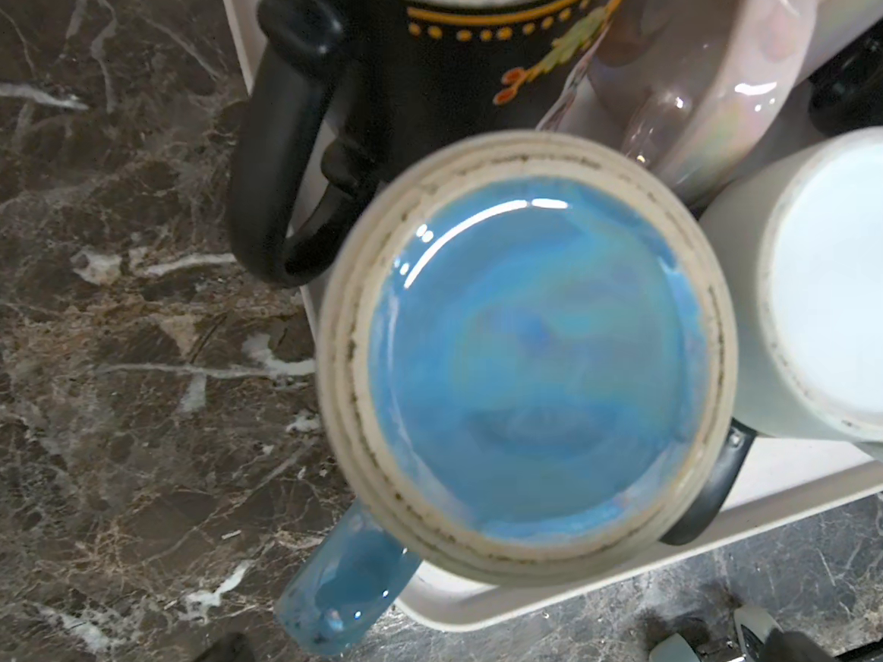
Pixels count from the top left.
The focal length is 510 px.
Prompt: Across, is the mug near (524,377) bigger than 30 millimeters?
Response: yep

Prompt: Tell me the distance from the viewpoint to the mug near (524,377). Measure in millimetres. Tell me briefly.
Response: Around 97 millimeters.

